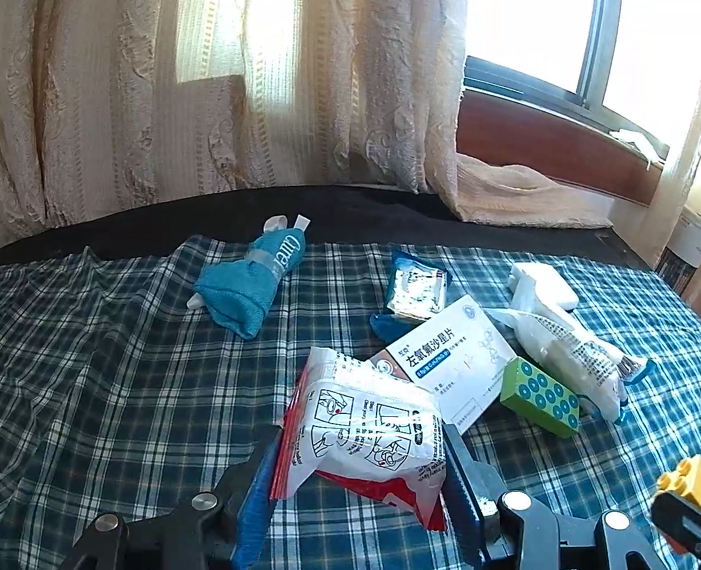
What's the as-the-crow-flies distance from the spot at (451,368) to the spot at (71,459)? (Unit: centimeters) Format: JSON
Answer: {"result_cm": 23.8}
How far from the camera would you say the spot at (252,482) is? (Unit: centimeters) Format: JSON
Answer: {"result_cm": 7.6}
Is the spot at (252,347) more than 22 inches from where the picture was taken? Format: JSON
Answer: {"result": false}
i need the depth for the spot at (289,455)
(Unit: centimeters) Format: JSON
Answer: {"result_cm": 9.1}
